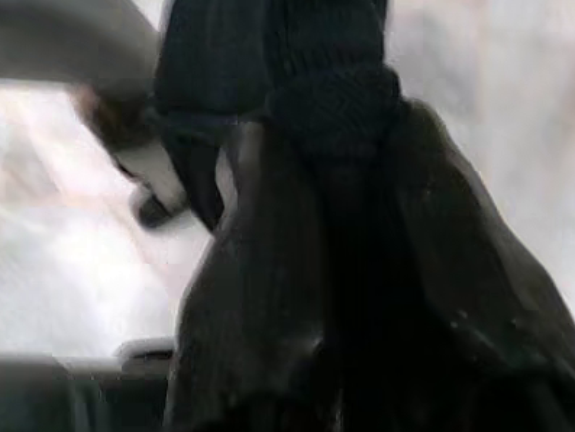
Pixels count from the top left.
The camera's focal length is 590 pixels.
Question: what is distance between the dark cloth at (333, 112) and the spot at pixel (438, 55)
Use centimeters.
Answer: ~85.6 centimeters

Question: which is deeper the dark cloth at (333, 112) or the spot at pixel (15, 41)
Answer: the spot at pixel (15, 41)

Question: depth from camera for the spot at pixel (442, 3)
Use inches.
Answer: ~34.9 inches

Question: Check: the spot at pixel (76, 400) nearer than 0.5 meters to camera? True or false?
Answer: true

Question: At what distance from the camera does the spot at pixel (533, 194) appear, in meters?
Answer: ~0.824 meters

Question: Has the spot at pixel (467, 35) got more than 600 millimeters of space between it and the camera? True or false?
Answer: true

